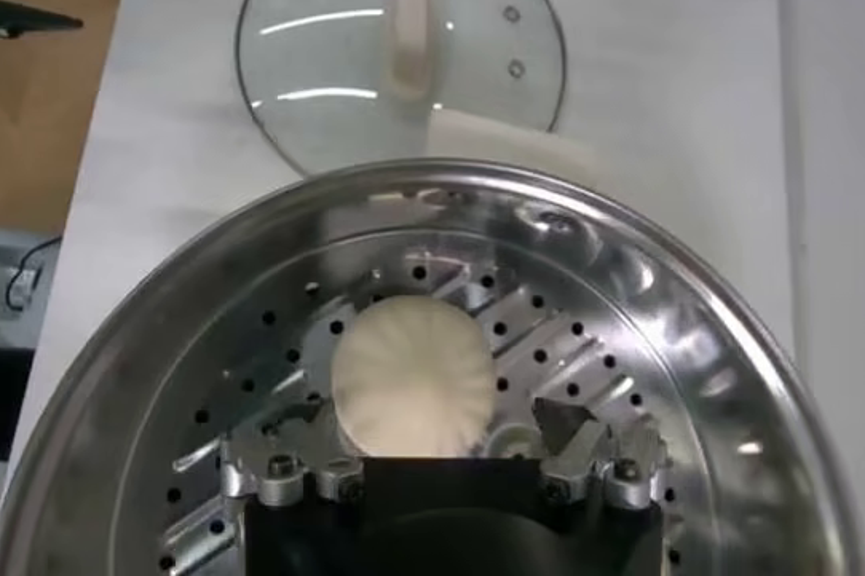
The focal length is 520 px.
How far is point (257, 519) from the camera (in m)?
0.135
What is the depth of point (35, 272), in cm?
87.7
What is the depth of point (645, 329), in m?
0.256
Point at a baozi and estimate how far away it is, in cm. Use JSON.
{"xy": [409, 377], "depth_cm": 21.3}
